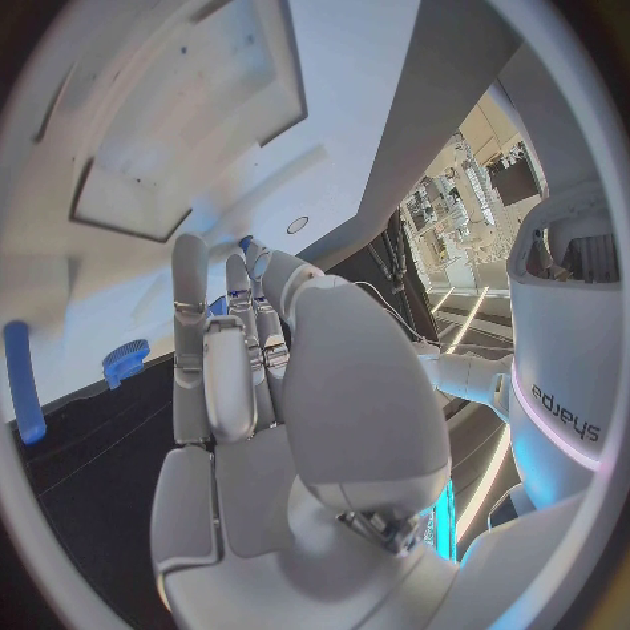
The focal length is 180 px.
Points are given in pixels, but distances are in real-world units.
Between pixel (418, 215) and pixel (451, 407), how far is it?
About 313.8 cm, straight-line.
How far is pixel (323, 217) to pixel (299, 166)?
My estimate is 9.3 cm.
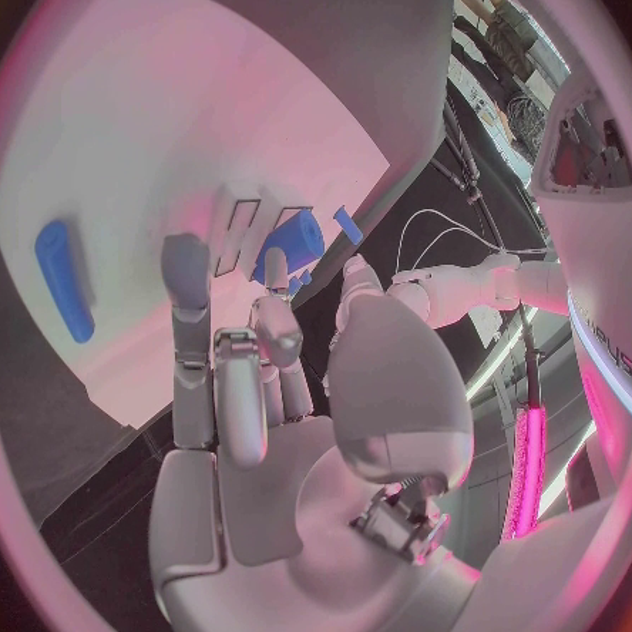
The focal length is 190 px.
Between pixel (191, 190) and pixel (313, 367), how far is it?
About 106.6 cm, straight-line.
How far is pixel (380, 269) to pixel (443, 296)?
My estimate is 42.6 cm.
